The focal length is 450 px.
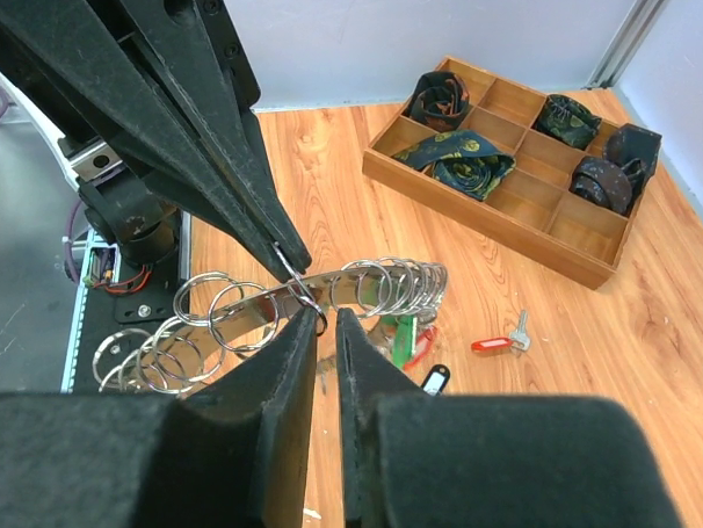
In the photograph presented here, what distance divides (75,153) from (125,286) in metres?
0.401

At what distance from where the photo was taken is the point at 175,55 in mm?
120

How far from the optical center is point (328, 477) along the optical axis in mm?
445

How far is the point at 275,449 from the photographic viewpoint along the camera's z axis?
6.9cm

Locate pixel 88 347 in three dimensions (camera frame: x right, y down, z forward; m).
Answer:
(-0.291, 0.092, 0.493)

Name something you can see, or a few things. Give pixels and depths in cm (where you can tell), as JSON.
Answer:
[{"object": "keys", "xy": [492, 344], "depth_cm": 51.9}, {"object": "green tag", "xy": [404, 332]}, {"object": "wooden tray", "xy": [500, 233], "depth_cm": 58.9}, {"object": "keyring", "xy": [251, 315]}, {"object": "white label", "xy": [434, 381], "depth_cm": 49.6}]

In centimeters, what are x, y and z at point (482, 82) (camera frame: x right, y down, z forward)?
(20.8, -28.9, 71.7)

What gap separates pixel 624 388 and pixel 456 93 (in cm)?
43.3

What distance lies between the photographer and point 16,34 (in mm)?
105

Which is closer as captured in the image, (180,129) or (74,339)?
(180,129)

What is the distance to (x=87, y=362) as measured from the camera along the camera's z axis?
1.587ft

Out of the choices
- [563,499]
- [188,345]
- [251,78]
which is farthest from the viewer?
[251,78]

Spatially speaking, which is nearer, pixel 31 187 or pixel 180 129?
pixel 180 129

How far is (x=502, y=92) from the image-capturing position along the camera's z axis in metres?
0.715

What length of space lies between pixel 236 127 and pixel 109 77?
0.034 metres

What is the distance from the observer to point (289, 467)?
9.2 centimetres

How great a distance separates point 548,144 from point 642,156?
11.8cm

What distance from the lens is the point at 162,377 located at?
6.17 inches
